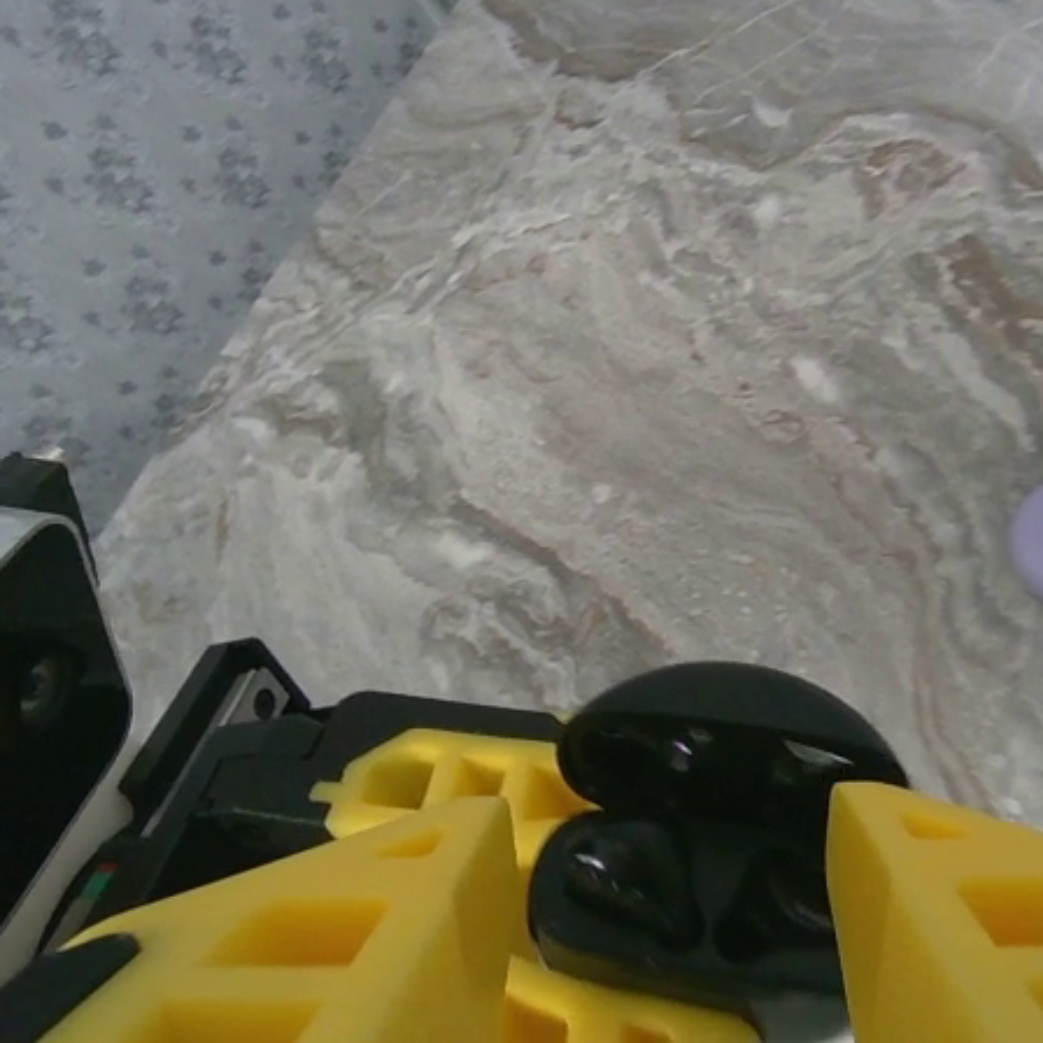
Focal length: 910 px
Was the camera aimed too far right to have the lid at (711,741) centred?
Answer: no
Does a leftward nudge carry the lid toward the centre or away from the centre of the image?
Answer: toward the centre
